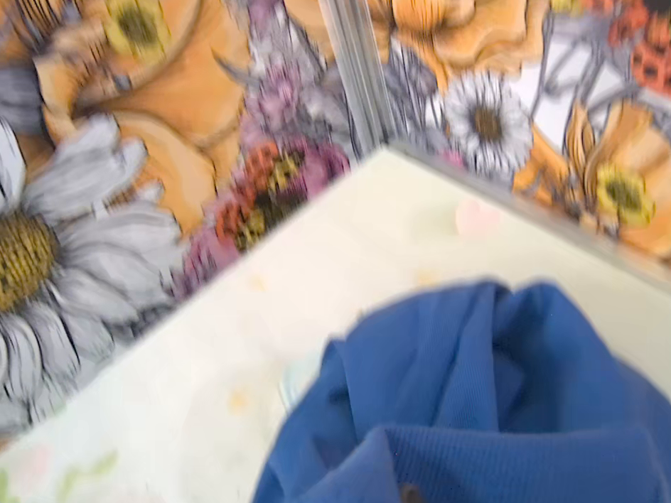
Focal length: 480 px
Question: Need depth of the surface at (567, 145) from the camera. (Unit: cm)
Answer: 45.2 cm

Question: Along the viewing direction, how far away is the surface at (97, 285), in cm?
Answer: 56.4 cm

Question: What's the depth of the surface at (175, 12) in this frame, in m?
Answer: 0.485 m

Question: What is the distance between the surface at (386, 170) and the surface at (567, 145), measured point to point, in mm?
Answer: 234 mm

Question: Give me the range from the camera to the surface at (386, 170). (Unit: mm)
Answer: 618 mm

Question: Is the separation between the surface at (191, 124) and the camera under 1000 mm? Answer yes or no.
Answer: yes

